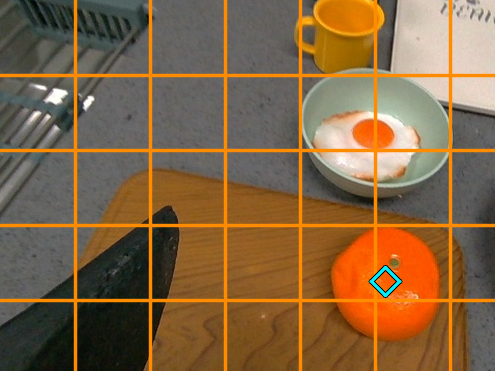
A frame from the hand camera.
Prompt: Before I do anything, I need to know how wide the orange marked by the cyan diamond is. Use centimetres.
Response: Probably around 7.2 cm.

